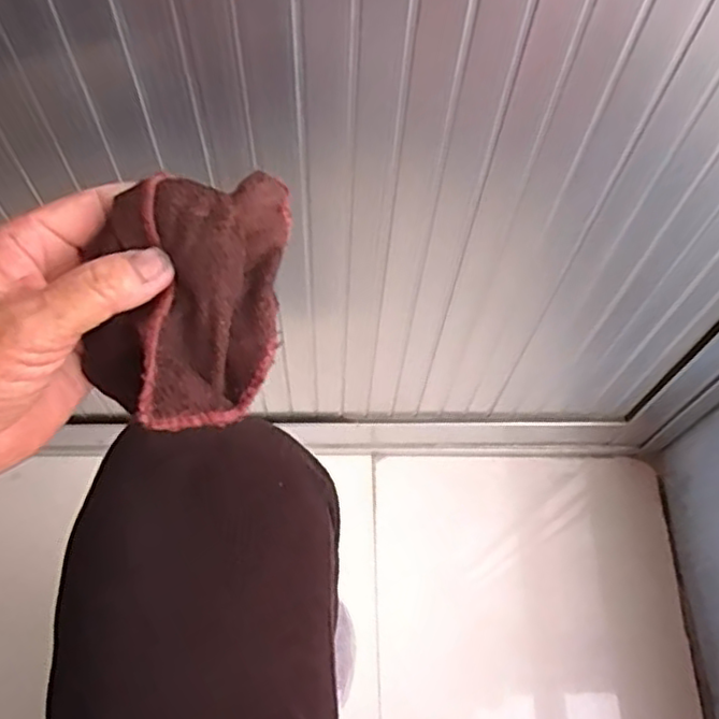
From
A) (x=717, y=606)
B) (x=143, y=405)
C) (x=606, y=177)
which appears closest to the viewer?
(x=143, y=405)

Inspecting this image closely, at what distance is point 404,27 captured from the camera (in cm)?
37.0

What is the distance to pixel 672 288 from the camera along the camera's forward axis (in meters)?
0.58

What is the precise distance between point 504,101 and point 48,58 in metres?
0.61

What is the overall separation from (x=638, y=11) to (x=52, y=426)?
340 millimetres

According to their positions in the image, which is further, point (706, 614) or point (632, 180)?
point (706, 614)

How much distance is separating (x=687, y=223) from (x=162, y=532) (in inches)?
16.17

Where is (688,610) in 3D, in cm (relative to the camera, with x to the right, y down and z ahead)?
(39.3, 30.1, 82.1)

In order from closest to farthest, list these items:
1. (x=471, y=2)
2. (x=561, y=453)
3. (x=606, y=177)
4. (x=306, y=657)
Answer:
1. (x=471, y=2)
2. (x=306, y=657)
3. (x=606, y=177)
4. (x=561, y=453)

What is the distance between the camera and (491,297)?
1.936 feet

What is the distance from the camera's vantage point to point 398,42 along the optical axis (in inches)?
14.86

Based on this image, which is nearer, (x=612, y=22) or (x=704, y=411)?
(x=612, y=22)

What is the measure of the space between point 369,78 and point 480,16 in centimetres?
6.8

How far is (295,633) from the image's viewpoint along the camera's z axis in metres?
0.39

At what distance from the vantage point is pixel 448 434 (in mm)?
862

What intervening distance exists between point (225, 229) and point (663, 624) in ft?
2.62

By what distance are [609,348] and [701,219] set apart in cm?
19.4

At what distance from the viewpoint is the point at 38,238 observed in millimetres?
286

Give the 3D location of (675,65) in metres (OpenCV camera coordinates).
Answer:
(0.169, -0.157, 0.385)

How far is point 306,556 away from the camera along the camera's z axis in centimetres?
40.2

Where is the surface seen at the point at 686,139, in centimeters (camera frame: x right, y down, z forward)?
(19.8, -13.3, 43.3)

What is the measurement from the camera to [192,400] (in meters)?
0.29

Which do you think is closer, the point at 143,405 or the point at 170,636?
the point at 143,405
